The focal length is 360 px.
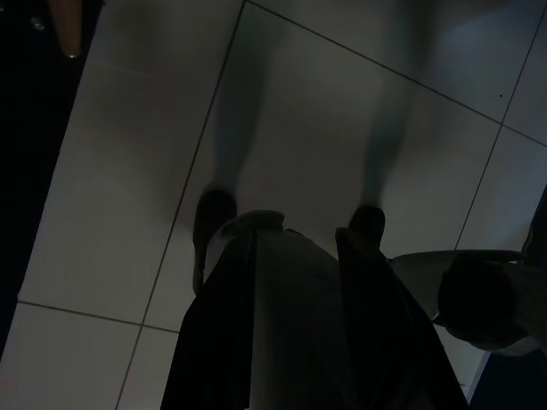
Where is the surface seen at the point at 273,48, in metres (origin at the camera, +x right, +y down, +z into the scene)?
(0.000, -0.247, 0.574)

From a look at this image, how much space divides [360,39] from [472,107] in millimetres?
264

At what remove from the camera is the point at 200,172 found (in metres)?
0.574

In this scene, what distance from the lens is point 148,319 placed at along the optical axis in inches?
23.22

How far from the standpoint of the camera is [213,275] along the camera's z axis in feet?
0.282

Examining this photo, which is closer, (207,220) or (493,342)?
(493,342)

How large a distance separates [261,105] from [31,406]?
23.62 inches

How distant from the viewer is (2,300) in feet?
1.767

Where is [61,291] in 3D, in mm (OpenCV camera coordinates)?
(-321, 132, 553)

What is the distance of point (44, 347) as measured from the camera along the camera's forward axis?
0.561m

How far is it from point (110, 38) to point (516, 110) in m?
0.744

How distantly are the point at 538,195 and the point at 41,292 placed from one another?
95.4 cm

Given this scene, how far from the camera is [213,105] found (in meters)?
0.565

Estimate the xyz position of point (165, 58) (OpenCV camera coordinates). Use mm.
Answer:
(-160, -217, 538)

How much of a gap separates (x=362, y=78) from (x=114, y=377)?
64.4 centimetres

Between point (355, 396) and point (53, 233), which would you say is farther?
point (53, 233)

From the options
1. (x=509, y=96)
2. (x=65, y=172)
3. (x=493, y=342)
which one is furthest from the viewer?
(x=509, y=96)

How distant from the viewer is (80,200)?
0.539m

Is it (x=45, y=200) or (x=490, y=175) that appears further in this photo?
(x=490, y=175)

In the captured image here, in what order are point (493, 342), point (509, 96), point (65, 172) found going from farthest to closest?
point (509, 96) → point (65, 172) → point (493, 342)

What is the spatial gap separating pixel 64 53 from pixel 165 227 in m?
0.281

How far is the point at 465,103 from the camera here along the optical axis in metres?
0.681

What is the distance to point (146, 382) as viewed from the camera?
606 mm
